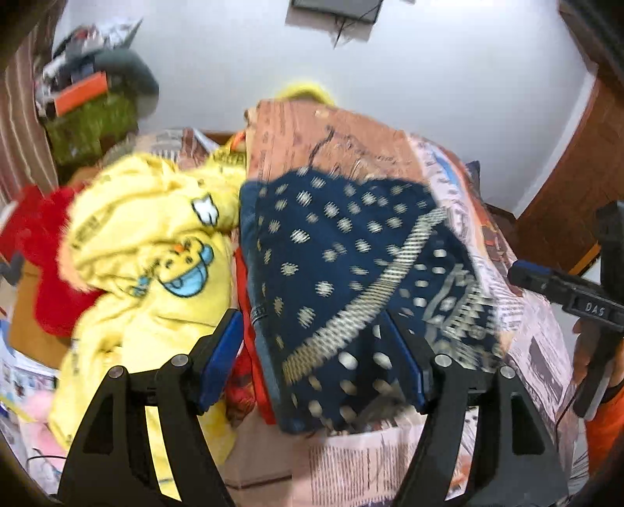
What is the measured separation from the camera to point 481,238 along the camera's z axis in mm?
496

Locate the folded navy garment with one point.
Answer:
(343, 265)

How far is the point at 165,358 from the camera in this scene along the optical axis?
7.44 inches

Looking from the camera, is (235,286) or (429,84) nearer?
(235,286)

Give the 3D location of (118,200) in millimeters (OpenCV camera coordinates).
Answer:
(-255, -67, 231)

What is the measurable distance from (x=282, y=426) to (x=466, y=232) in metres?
0.507

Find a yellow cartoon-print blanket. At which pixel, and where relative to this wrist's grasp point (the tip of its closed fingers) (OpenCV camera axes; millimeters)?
(149, 254), offset (-192, -32, 102)

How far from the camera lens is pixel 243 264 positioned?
0.308 m

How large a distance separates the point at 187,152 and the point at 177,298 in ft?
1.966

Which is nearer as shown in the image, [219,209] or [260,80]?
[219,209]

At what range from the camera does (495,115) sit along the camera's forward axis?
1039 millimetres

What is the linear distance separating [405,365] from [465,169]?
876mm

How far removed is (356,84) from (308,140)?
0.936 meters

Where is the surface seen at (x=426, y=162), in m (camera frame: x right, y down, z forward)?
(0.308, -0.243, 0.560)

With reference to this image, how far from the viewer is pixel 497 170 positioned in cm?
137.6

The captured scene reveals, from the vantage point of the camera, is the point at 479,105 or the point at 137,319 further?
the point at 479,105

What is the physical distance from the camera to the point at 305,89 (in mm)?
1022

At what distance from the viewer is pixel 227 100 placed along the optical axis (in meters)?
1.042

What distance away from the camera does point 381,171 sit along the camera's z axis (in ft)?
1.675
